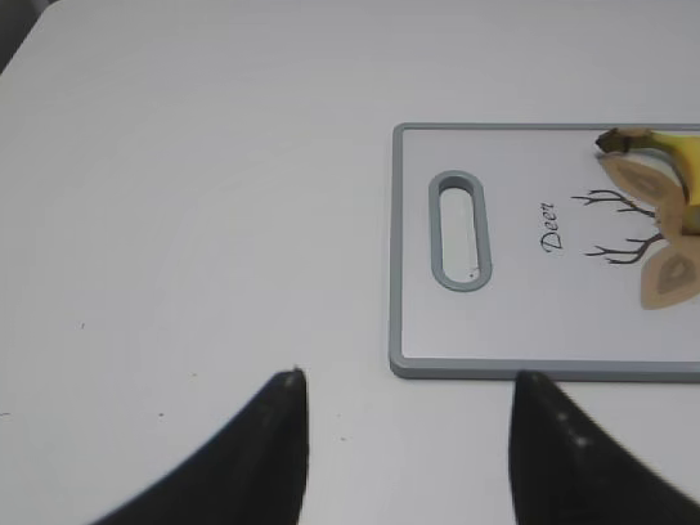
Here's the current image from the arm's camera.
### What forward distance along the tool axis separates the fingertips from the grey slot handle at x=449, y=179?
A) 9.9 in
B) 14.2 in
B) 14.2 in

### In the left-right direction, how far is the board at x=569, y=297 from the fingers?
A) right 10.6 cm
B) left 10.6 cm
A) right 10.6 cm

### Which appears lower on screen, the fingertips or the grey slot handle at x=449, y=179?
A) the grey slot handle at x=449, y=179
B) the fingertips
B) the fingertips

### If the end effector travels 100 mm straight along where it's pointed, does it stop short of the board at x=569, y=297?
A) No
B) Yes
B) Yes

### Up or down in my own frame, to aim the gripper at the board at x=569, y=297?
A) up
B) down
B) down

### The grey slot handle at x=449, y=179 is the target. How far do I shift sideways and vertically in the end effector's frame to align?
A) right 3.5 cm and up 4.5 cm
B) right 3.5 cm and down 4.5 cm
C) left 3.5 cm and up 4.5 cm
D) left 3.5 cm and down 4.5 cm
B) right 3.5 cm and down 4.5 cm

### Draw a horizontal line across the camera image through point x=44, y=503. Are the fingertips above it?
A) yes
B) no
A) yes

